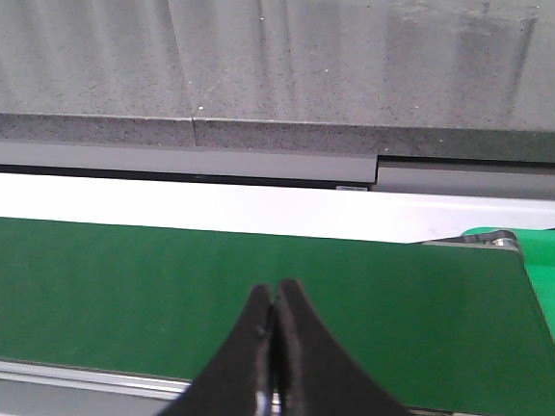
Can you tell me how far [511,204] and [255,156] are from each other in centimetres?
30.7

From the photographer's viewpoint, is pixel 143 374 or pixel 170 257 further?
pixel 170 257

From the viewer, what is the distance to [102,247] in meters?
0.42

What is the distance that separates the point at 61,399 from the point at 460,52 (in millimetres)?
674

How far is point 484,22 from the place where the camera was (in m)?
0.83

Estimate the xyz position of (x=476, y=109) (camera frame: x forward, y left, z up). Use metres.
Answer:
(0.554, -0.231, 0.115)

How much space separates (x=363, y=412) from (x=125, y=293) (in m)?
0.34

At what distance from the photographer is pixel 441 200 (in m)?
0.57

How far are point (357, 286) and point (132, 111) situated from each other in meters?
0.36

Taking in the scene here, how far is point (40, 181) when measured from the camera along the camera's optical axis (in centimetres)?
62.3

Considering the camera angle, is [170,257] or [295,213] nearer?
[170,257]

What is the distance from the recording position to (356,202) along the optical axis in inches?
22.59

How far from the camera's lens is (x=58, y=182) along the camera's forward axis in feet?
2.04

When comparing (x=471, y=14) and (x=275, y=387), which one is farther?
(x=471, y=14)

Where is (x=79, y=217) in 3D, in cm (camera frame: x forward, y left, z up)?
(56.3, 23.5, -1.1)

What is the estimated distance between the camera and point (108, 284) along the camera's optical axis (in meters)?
0.38

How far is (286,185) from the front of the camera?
0.62 meters
